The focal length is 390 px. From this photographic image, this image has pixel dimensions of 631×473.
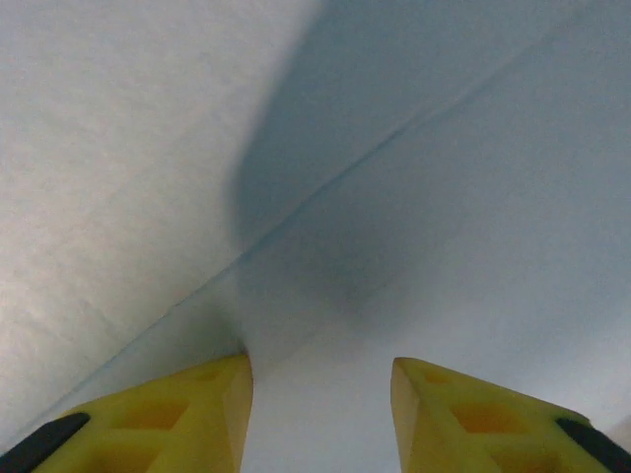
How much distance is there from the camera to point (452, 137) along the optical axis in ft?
0.274

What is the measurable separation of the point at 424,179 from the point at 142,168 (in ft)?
0.192

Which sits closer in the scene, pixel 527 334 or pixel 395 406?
pixel 395 406

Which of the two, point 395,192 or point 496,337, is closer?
point 395,192

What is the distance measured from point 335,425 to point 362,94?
0.322 ft

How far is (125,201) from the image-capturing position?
0.071 metres

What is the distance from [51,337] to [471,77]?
0.102 m

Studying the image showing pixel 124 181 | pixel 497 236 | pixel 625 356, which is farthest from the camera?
pixel 625 356

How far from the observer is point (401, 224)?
0.091m

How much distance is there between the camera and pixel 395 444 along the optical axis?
0.442 ft

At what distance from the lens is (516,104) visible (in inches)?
3.31

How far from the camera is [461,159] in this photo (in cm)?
8.7

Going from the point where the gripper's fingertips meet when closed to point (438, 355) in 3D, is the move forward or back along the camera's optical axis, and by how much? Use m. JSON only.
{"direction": "forward", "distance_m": 0.025}

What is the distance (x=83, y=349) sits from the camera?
0.083 metres

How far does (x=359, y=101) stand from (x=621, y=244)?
10.1 centimetres

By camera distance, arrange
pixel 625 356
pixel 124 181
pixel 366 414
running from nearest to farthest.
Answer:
pixel 124 181, pixel 366 414, pixel 625 356

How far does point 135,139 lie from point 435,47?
0.058 meters

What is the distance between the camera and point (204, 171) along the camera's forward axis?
7.2 cm

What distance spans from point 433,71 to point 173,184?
5.5 cm

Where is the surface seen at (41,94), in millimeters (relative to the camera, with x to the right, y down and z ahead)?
(-43, -22, 60)

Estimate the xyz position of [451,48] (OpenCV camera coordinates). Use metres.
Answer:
(0.026, -0.037, 0.074)

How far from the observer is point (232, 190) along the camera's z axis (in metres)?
0.076

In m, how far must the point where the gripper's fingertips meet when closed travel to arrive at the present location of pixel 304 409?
0.026

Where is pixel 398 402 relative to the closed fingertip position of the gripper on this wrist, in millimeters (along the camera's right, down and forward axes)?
(17, 3, -8)

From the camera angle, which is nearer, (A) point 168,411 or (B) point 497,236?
(A) point 168,411

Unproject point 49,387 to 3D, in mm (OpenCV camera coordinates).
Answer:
(-59, 34, 85)

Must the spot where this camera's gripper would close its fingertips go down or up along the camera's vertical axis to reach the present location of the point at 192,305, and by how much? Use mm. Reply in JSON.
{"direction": "up", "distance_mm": 19}
